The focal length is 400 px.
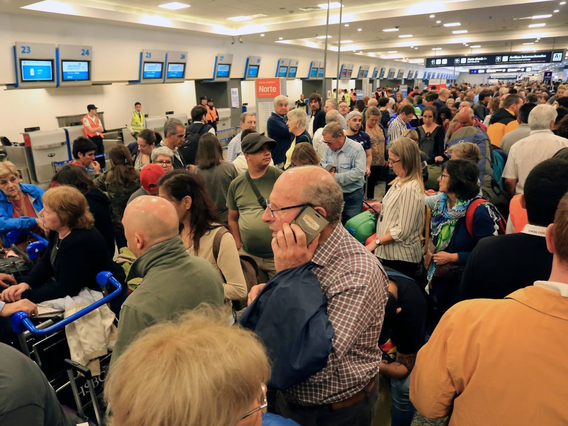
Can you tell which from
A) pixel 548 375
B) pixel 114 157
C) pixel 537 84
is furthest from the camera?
pixel 537 84

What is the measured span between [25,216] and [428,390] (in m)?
3.94

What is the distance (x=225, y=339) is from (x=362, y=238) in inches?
104

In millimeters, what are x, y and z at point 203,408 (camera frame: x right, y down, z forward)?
(-159, 389, 766)

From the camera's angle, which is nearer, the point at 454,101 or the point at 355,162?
the point at 355,162

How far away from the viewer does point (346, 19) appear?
12.2 m

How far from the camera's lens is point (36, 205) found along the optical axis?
392 cm

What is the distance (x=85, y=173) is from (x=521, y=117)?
5190mm

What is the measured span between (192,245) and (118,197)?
6.03ft

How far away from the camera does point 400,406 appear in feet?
6.77

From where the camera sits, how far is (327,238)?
1.58 meters

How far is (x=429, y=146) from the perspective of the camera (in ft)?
19.7

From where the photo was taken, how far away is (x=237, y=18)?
12.9m

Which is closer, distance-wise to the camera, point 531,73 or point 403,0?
point 403,0

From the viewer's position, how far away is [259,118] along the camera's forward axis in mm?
8314

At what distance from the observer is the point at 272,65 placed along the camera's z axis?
18.0 metres

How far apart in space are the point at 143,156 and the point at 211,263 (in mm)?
3391

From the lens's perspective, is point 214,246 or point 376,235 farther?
point 376,235

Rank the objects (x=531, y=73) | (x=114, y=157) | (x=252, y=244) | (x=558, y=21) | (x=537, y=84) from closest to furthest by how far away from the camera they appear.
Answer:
(x=252, y=244) → (x=114, y=157) → (x=558, y=21) → (x=537, y=84) → (x=531, y=73)

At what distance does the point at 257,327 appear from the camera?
1.41 meters

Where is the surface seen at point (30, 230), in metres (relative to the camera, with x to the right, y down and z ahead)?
(-2.35, 0.17, 3.63)

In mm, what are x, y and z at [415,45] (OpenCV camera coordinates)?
(6484, -8262, 20563)

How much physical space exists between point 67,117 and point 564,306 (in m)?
12.7
